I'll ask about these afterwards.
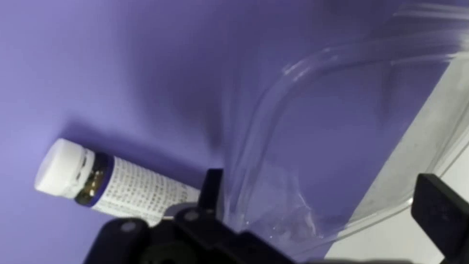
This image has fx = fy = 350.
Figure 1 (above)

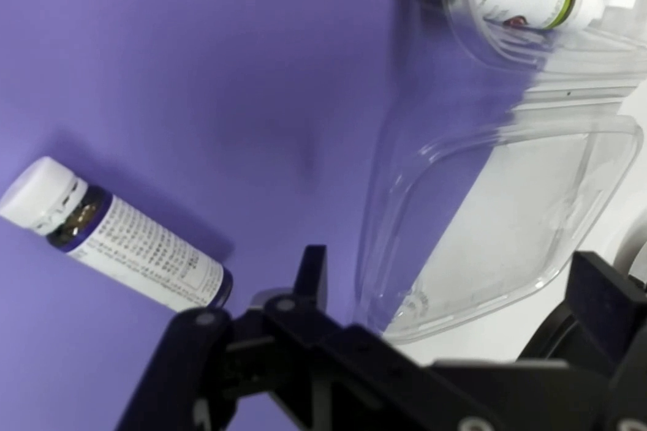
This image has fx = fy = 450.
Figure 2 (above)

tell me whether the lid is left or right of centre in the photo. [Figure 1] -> Left.
